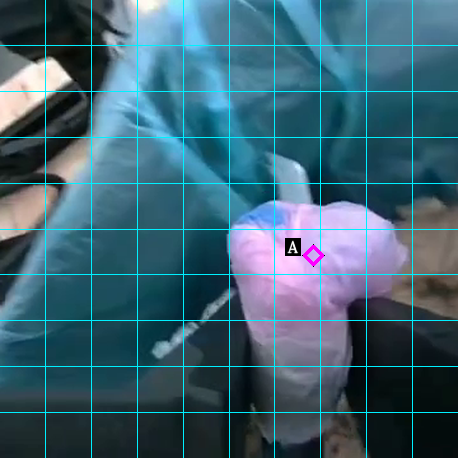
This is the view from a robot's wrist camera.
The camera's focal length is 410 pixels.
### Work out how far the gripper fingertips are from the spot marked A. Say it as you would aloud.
three centimetres

